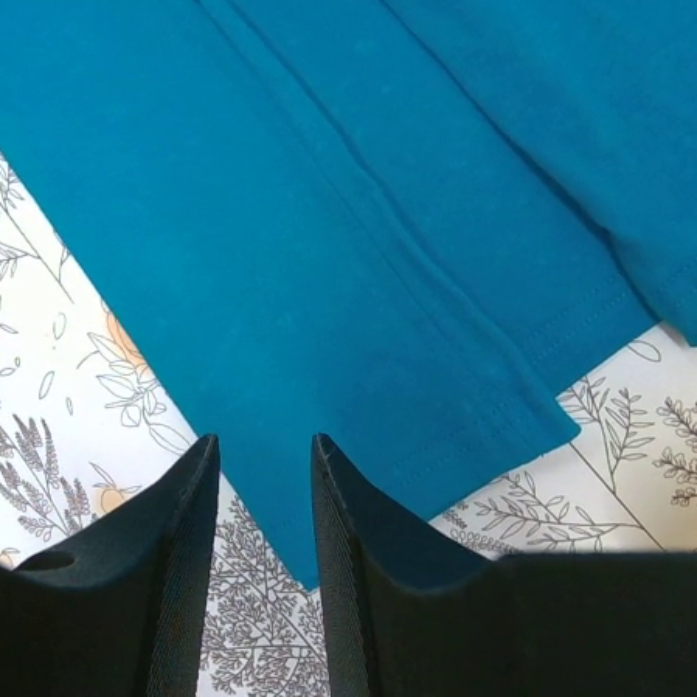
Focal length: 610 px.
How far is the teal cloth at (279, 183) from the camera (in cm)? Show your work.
Physical size ≈ 14.7 cm
Edges: (107, 302), (445, 70)
Size in pixels = √((445 - 107)² + (302 - 70)²) = 410 px
Distance = focal length · physical size / size in pixels = 610 · 14.7 / 410 = 21.9 cm
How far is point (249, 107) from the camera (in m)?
0.221
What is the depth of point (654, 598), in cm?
3.2
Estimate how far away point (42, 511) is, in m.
0.252
